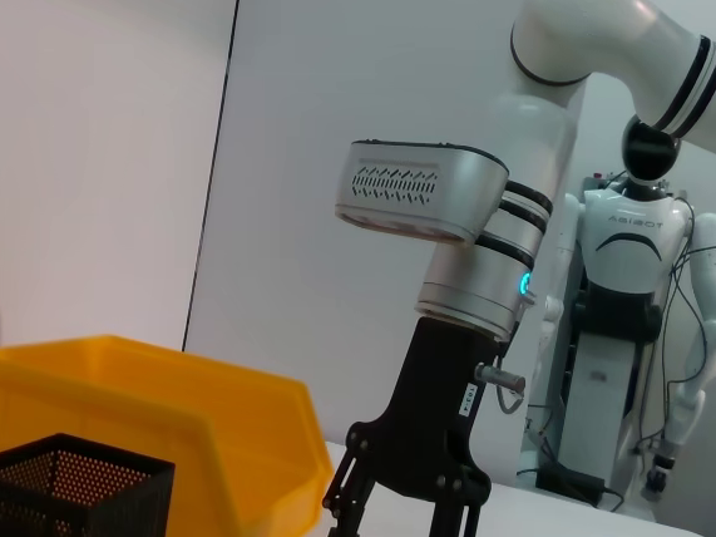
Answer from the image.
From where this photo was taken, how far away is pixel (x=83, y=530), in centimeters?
About 32.4 centimeters.
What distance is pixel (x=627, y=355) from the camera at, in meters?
About 2.441 meters.
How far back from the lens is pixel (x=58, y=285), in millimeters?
About 682 millimeters.
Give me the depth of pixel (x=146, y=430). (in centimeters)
About 46.1 centimeters.
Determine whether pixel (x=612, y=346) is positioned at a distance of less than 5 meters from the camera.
Yes.
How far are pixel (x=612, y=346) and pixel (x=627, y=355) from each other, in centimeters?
About 5.3 centimeters.
